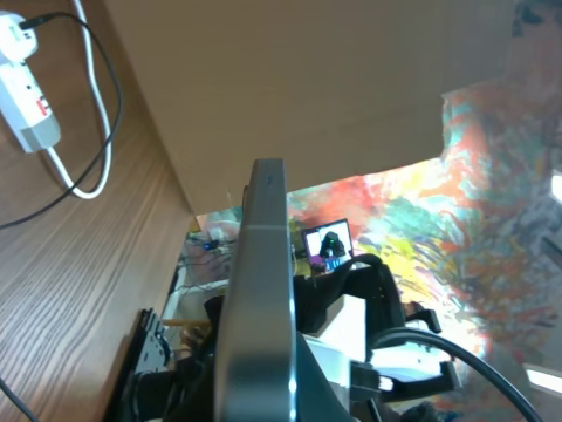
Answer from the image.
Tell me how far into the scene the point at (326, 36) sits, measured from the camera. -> 29.8 in
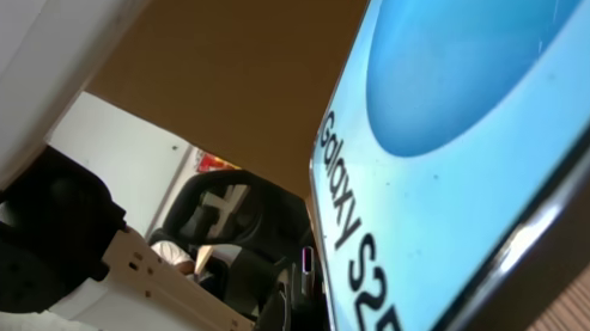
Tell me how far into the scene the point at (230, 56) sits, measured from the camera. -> 29.7 in
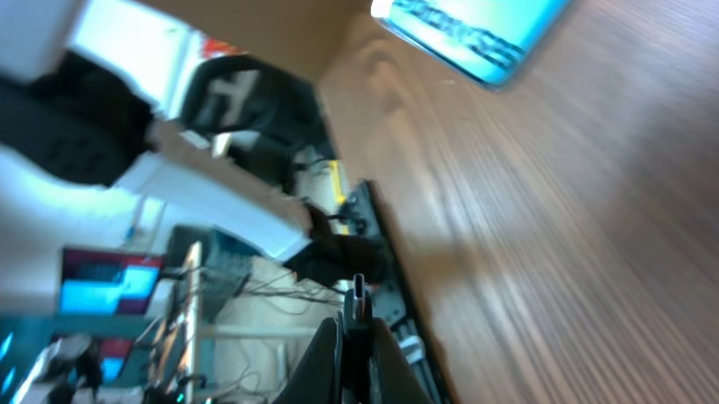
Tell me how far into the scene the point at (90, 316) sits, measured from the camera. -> 59.1 in
